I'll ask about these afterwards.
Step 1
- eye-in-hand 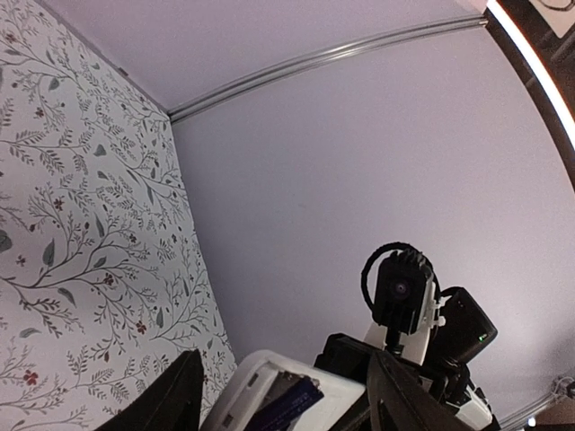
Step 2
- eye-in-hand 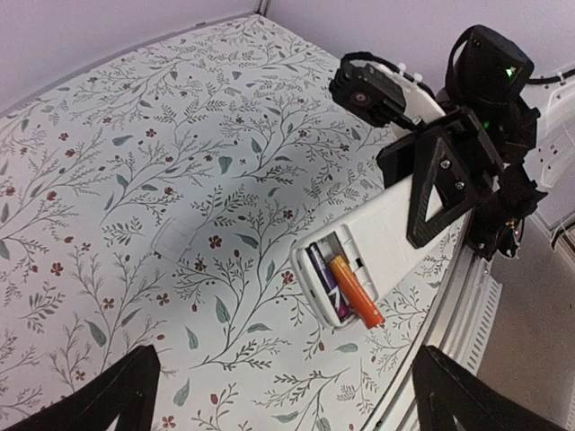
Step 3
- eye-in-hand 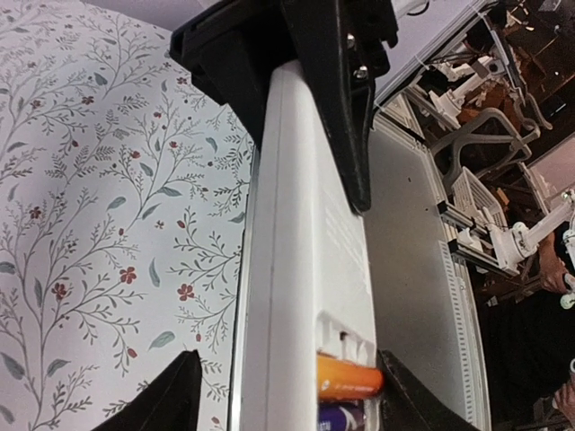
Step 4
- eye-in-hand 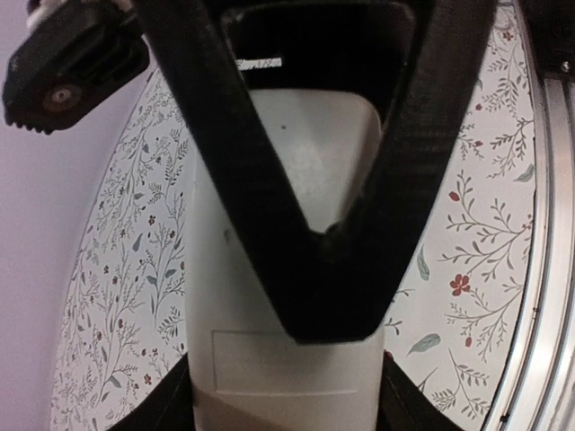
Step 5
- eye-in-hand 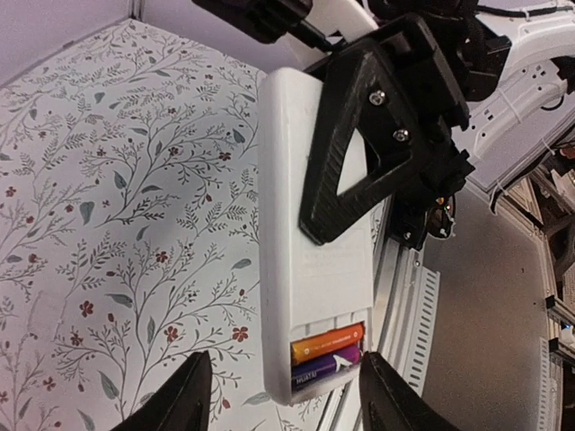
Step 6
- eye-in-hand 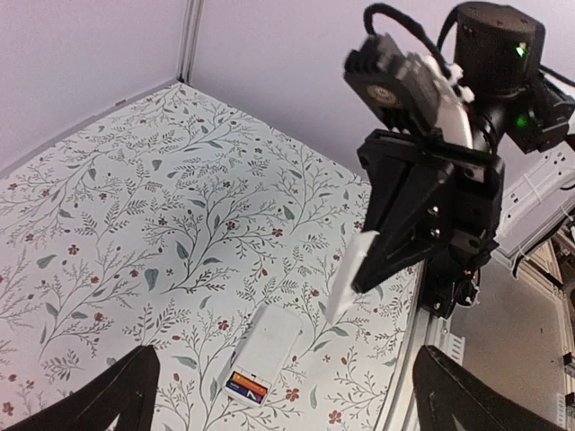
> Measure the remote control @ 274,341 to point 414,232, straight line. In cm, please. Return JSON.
{"estimate_cm": 23.9}
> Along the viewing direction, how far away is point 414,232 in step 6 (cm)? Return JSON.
{"estimate_cm": 18.3}
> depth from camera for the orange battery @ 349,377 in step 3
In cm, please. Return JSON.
{"estimate_cm": 6.1}
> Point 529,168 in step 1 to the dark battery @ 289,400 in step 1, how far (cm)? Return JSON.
{"estimate_cm": 81.7}
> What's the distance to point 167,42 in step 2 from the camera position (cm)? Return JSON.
{"estimate_cm": 55.4}
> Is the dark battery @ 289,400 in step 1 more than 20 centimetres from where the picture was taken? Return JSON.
{"estimate": false}
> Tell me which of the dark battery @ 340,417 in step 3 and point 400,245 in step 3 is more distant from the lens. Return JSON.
{"estimate": "point 400,245 in step 3"}
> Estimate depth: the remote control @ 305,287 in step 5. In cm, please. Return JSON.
{"estimate_cm": 10.3}
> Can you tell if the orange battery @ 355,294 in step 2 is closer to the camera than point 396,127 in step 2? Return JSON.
{"estimate": true}
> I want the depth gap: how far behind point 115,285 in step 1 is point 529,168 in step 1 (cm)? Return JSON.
{"estimate_cm": 27.4}
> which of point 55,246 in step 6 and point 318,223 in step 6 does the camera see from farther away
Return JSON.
{"estimate": "point 318,223 in step 6"}
